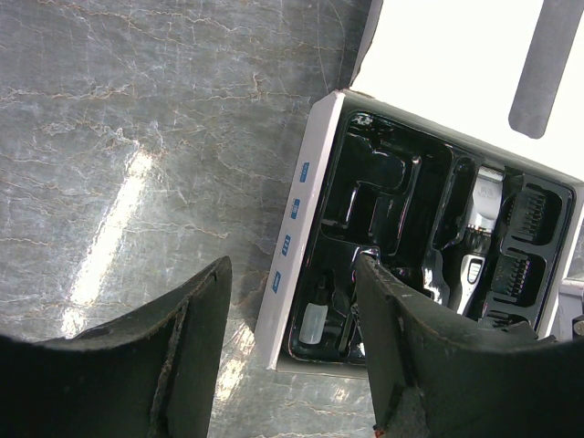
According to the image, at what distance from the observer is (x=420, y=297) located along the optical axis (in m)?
0.096

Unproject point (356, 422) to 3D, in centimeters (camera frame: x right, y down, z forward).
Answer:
(6.0, 20.6, 36.1)

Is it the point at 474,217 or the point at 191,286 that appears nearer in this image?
the point at 191,286

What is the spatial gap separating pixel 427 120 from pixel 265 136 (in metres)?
0.127

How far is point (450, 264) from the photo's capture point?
31.5cm

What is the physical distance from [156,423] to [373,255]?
228mm

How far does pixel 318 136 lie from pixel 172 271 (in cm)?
15.7

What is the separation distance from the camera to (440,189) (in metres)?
0.304

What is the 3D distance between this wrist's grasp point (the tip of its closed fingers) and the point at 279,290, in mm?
125

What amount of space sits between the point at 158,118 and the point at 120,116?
0.085ft

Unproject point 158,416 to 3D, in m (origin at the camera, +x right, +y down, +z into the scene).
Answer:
(-0.029, 0.040, 0.073)

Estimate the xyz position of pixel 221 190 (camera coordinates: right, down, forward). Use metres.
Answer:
(-0.061, -0.024, 0.290)

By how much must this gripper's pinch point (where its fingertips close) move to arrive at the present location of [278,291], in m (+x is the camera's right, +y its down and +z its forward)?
(-0.012, 0.035, 0.122)

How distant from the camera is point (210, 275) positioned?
0.118m

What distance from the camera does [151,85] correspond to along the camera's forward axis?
0.264 metres

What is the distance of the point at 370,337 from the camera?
0.120m

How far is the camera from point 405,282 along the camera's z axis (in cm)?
30.5

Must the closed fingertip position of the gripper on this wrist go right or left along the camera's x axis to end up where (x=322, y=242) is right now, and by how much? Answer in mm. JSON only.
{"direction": "right", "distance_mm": 20}

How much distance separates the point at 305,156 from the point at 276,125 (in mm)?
39

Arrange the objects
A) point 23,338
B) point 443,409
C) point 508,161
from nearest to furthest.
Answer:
point 443,409 < point 23,338 < point 508,161

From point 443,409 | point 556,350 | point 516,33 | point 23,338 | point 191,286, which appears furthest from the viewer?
point 516,33

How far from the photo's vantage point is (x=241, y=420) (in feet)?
1.056

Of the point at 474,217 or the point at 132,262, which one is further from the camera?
the point at 474,217

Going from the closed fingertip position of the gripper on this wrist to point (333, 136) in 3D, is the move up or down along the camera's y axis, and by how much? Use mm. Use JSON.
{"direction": "up", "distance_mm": 77}

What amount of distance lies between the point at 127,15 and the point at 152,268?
18.8cm

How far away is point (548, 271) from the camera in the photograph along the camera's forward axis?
33.9cm

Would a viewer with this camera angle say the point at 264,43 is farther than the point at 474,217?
No
